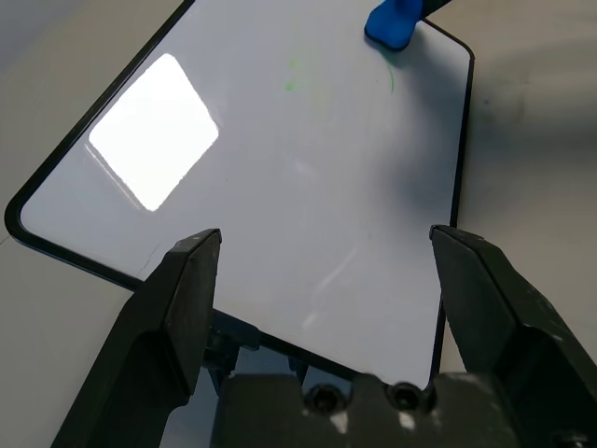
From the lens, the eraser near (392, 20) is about 269 mm away.
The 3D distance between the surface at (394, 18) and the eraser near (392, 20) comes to 2 mm.
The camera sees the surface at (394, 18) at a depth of 269 mm.
